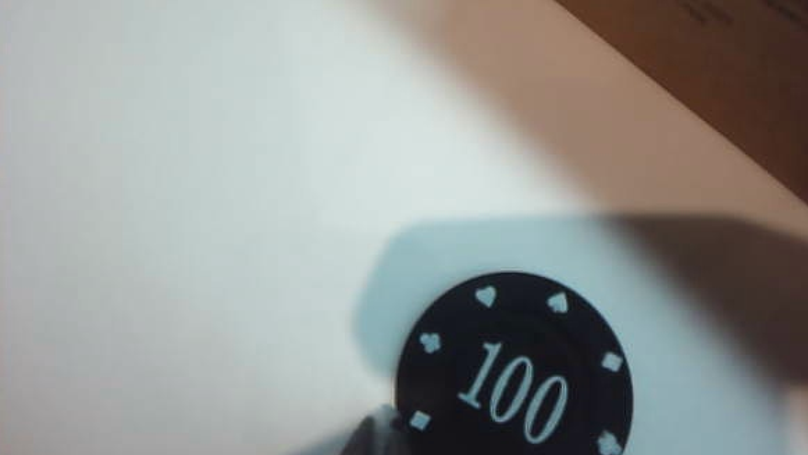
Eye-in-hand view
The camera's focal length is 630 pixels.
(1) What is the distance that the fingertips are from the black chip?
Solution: Roughly 22 millimetres.
